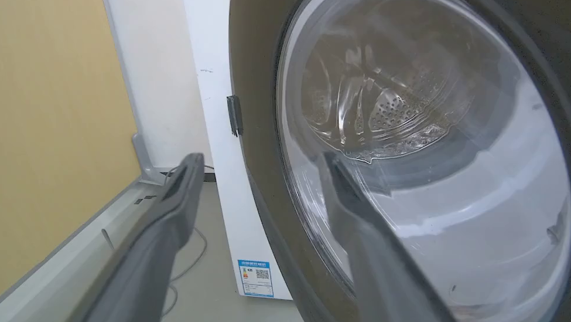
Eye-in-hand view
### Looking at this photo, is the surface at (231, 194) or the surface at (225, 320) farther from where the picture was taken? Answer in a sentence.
Of the surface at (231, 194) and the surface at (225, 320), the more distant from the viewpoint is the surface at (225, 320).

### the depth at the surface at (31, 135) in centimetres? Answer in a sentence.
The distance from the camera to the surface at (31, 135) is 67.6 cm.

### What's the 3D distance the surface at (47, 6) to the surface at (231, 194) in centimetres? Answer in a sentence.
As the crow flies, the surface at (47, 6) to the surface at (231, 194) is 72.5 cm.

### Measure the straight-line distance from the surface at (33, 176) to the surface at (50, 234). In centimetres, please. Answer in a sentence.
The distance of the surface at (33, 176) from the surface at (50, 234) is about 17.6 cm.

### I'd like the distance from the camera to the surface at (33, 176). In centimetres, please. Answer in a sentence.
The distance from the camera to the surface at (33, 176) is 69.1 cm.

